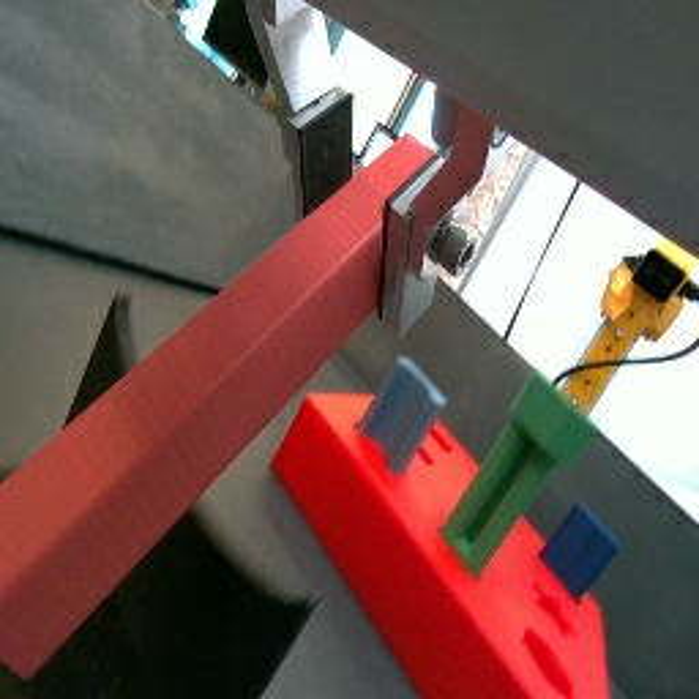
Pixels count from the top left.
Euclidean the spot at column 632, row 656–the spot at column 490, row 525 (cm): 30.4
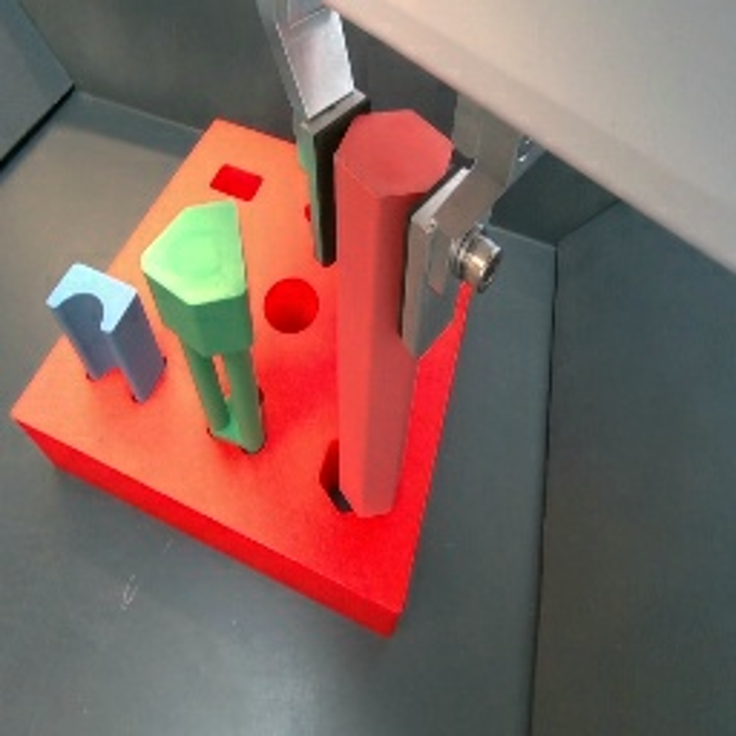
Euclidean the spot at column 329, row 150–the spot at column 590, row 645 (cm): 22.7
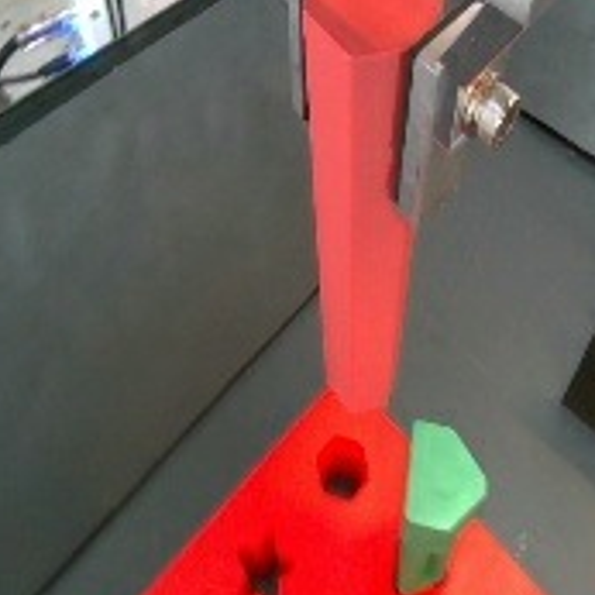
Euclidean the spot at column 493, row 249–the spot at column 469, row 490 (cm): 30.2
